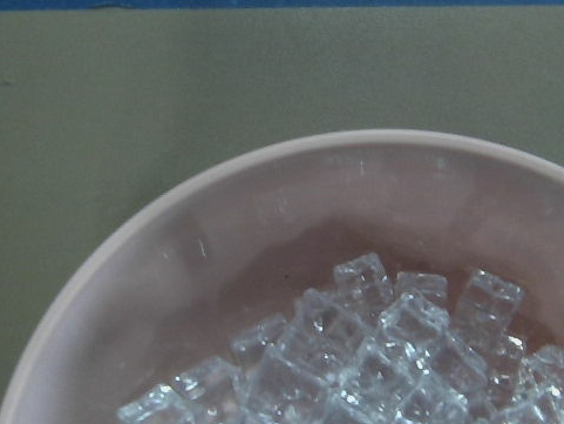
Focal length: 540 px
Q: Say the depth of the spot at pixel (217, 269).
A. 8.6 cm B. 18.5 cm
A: B. 18.5 cm
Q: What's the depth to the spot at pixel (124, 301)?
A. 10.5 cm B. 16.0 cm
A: B. 16.0 cm
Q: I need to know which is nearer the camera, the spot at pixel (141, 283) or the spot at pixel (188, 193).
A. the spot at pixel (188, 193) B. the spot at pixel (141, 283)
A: A. the spot at pixel (188, 193)
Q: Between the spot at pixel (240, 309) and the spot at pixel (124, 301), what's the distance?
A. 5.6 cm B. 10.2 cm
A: A. 5.6 cm
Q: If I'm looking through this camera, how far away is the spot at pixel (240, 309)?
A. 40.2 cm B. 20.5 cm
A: B. 20.5 cm
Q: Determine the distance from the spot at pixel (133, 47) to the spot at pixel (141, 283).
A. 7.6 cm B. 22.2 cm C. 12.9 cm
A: C. 12.9 cm
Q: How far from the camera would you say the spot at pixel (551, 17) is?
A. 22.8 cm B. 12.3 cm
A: A. 22.8 cm
